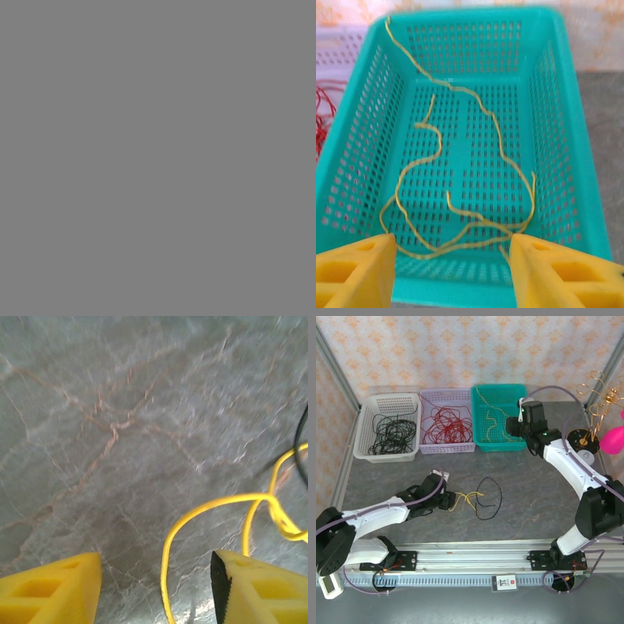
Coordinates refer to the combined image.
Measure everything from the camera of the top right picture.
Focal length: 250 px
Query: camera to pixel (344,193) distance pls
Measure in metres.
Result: It's roughly 0.261m from the lens.
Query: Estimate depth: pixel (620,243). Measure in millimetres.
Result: It's roughly 295mm from the lens.
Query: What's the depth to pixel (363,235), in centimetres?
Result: It's 28.7cm away.
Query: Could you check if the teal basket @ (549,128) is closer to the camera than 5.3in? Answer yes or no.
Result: no
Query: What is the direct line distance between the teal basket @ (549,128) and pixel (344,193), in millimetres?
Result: Close to 243mm.
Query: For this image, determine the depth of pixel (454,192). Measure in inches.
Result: I'd estimate 12.9in.
